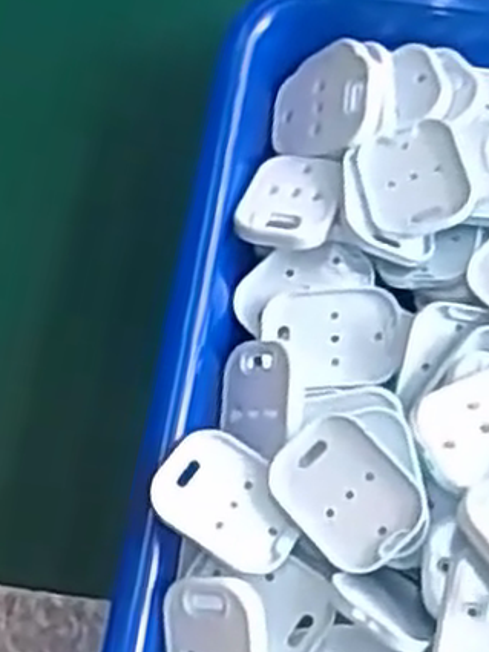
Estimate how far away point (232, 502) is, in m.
0.28
